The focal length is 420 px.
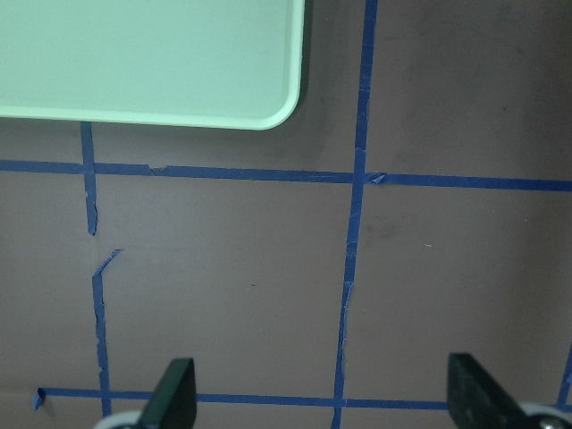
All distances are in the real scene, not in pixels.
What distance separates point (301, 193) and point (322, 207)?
24 mm

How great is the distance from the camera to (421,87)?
35.7 centimetres

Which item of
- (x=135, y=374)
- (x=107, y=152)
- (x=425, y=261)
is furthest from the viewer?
(x=135, y=374)

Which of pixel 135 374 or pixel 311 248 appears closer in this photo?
pixel 311 248

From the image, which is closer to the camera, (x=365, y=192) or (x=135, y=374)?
(x=365, y=192)

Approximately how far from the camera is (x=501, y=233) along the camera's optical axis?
15.43 inches

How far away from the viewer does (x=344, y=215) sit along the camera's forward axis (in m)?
0.39

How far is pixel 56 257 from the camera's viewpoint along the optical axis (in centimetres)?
39.7

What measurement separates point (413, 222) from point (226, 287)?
18.9cm

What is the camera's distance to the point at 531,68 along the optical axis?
0.35m

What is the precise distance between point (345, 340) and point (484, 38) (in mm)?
304

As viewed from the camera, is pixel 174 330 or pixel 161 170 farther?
pixel 174 330

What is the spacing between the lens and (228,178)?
14.85 inches

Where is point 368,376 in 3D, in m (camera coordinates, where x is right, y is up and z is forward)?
(0.085, -0.168, 0.433)

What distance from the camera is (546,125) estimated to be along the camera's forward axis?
36.6cm

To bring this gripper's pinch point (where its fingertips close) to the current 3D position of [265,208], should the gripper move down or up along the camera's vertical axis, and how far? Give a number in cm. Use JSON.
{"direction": "up", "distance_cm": 6.5}

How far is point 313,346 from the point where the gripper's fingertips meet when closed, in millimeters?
274

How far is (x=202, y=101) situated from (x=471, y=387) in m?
0.30

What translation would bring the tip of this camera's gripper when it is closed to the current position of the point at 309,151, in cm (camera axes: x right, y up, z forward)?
(0.8, 11.5, 21.1)

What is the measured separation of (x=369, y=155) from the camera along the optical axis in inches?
14.66

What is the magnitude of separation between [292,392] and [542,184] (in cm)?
31.9

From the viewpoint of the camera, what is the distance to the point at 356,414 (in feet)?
1.46

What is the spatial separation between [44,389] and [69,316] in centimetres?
9.4

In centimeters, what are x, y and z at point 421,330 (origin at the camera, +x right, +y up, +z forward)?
(13.5, -11.5, 41.9)

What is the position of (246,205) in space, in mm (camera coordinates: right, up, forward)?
(-38, 10, 384)

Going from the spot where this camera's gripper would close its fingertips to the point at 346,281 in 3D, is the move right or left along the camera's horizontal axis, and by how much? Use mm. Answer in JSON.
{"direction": "right", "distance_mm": 45}

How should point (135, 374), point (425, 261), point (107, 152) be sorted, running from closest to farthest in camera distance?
point (107, 152)
point (425, 261)
point (135, 374)
